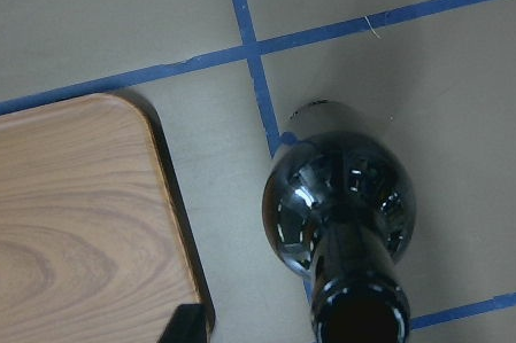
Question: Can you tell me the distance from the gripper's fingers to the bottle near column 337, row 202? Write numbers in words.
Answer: six centimetres

